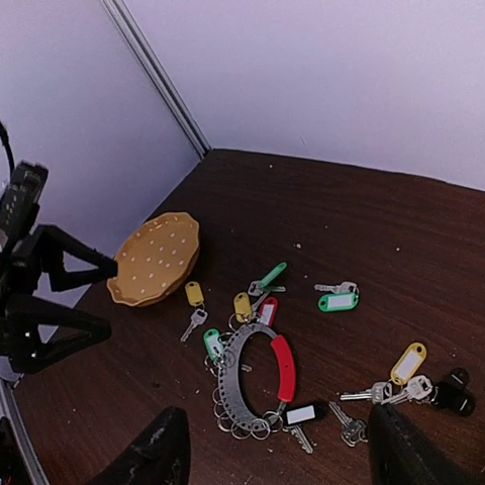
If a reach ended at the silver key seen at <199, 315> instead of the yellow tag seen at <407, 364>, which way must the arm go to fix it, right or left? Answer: right
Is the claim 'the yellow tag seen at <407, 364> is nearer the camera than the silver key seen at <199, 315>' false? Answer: no
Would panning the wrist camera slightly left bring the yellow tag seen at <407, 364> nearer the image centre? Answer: no
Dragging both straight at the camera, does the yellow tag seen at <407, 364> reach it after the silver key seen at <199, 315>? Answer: no
